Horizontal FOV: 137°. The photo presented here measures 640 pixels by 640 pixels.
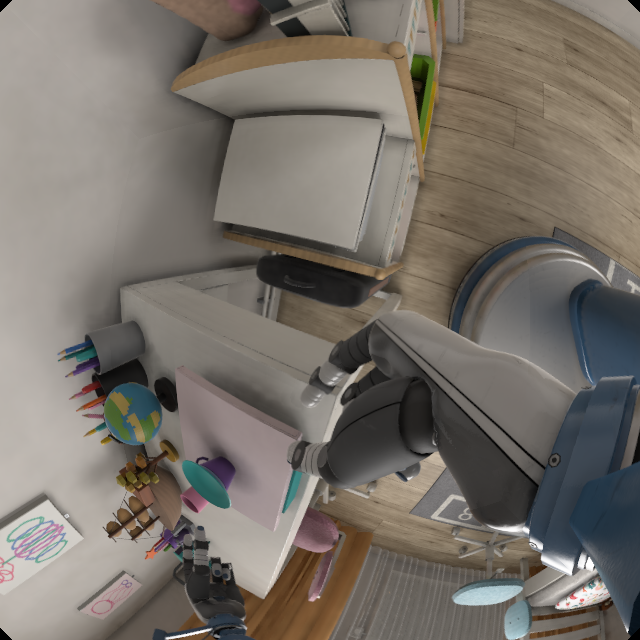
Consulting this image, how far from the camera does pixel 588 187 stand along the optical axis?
532 mm

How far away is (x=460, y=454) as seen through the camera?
0.070m

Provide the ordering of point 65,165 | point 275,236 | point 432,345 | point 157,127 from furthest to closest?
point 275,236
point 157,127
point 65,165
point 432,345

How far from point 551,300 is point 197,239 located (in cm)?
91.3

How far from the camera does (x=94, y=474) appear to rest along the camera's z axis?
0.442 metres

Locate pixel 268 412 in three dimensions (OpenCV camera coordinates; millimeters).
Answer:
(-70, 126, 346)

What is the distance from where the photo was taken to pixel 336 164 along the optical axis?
1.407 feet

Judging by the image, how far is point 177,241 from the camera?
56.2cm

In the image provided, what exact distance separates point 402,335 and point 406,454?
5.8 centimetres

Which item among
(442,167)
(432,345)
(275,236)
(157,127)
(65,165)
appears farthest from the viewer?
(442,167)

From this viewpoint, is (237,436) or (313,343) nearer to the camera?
(237,436)

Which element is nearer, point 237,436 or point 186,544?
point 237,436

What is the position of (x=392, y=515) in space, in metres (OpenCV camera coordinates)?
(0.417, 1.125, 1.216)

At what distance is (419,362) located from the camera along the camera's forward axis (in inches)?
4.17

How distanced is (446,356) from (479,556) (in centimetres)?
210.6

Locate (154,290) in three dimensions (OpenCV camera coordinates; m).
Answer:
(-0.334, -0.059, 0.467)

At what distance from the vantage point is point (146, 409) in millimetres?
346

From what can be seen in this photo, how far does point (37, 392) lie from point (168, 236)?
45.4 centimetres

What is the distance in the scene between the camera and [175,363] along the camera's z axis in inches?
16.08

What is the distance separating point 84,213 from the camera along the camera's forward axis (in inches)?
12.63

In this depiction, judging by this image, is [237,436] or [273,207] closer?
[237,436]

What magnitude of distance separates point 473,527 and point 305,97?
6.401ft

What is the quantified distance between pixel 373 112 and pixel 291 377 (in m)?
0.480
